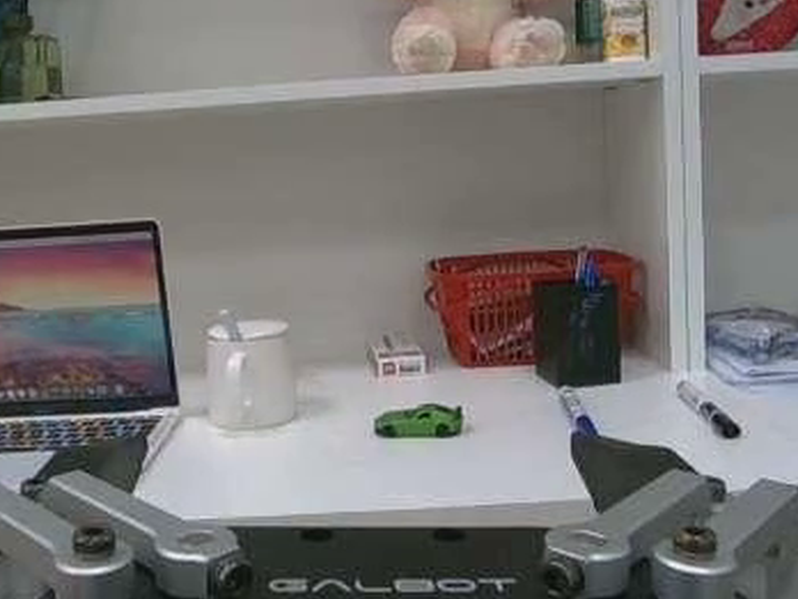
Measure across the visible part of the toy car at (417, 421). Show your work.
Physical size ≈ 8.1 cm
Opposite edges: (374, 421), (462, 421)
Size in the image = 462 − 374 = 88 px
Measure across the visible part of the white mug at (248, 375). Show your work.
Physical size ≈ 8.7 cm
Opposite edges: (207, 375), (294, 375)
Size in the image = 294 − 207 = 87 px
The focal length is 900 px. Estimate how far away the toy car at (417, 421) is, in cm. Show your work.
Distance = focal length × physical size / size in the image = 900 × 8.1 / 88 = 82.8 cm
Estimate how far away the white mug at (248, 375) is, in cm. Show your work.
Distance = focal length × physical size / size in the image = 900 × 8.7 / 87 = 90.0 cm
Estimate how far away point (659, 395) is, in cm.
91.5
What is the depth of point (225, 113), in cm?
115.9
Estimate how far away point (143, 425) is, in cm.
89.8
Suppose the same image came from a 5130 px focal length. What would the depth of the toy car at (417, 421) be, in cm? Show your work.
Distance = focal length × physical size / size in the image = 5130 × 8.1 / 88 = 472.2 cm
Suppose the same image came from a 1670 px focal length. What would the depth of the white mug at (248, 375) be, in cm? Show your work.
Distance = focal length × physical size / size in the image = 1670 × 8.7 / 87 = 167.0 cm
